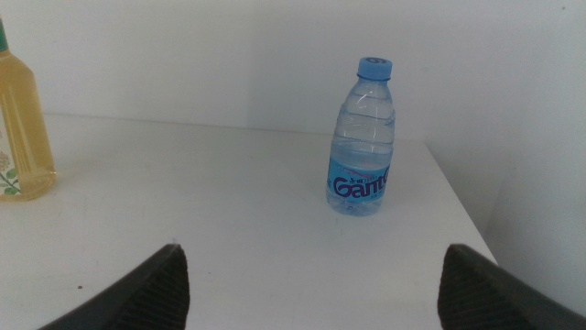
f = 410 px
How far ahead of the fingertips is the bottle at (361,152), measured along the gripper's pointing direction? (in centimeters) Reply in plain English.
Along the tool axis, the bottle at (361,152) sits beyond the tool tip by 29.2 cm.

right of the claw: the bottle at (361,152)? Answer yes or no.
yes

